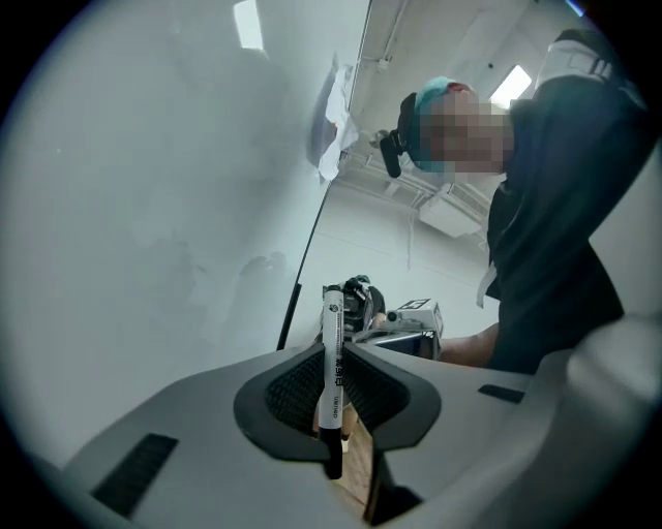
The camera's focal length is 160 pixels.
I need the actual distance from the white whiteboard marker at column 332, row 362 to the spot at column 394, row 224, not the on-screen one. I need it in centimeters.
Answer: 256.1
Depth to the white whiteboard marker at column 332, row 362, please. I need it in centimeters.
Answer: 10.5
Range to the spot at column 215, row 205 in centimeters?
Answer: 8.3
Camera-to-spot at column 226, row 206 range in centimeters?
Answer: 9.3
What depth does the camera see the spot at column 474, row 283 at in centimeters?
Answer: 218.3
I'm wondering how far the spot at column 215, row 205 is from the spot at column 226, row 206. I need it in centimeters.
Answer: 1.0
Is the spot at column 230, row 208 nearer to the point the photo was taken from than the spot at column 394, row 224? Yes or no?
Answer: Yes.
